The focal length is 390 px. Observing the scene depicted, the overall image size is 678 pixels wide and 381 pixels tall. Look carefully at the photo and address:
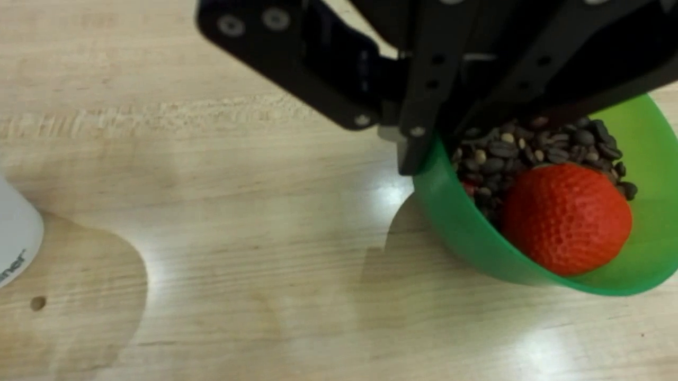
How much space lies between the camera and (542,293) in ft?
0.656

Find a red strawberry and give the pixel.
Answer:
(567, 219)
